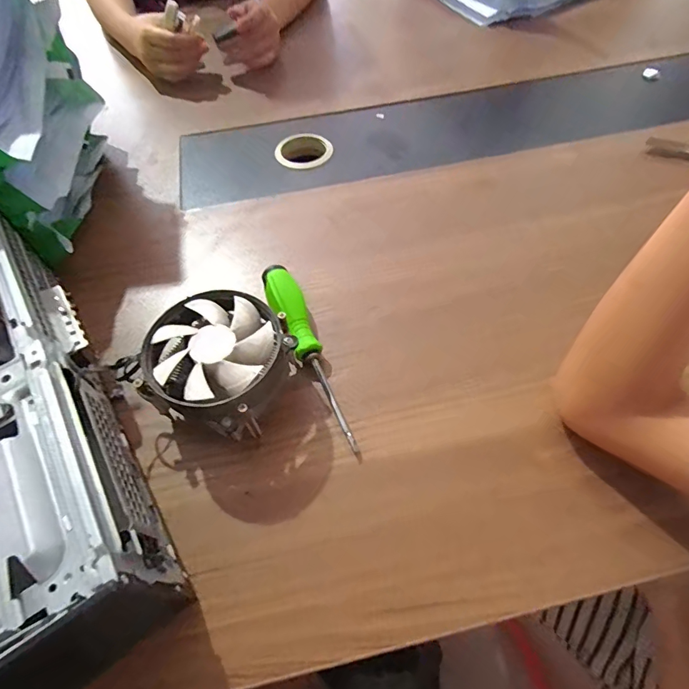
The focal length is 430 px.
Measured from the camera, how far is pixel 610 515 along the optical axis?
0.930ft

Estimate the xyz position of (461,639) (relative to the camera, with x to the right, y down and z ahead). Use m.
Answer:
(0.280, 0.709, 1.031)

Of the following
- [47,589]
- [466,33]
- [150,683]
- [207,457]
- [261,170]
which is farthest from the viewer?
[466,33]

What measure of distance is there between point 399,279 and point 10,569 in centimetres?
34.3

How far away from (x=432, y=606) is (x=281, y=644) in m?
0.10

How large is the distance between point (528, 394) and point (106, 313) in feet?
1.23

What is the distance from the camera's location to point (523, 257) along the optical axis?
1.342ft

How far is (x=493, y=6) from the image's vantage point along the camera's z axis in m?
0.70

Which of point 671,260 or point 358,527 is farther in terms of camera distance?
point 358,527

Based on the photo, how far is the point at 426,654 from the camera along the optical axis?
0.49 meters

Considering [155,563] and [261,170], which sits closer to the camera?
[155,563]

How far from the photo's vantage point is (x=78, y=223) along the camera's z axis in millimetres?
455

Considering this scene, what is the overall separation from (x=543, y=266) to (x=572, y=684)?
876 mm

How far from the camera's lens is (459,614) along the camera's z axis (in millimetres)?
259

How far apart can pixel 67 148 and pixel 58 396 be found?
0.956ft

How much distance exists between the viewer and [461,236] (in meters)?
0.44

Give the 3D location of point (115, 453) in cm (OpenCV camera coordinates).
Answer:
(-14.8, 7.1, 27.9)

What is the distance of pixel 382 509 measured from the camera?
0.29 m

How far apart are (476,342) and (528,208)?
0.18 m

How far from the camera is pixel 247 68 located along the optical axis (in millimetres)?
642

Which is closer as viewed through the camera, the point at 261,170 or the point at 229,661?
the point at 229,661

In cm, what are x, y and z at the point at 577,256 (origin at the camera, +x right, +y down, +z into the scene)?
(21.7, -8.3, 40.1)

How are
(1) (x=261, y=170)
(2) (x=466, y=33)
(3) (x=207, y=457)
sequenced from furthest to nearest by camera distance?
1. (2) (x=466, y=33)
2. (1) (x=261, y=170)
3. (3) (x=207, y=457)
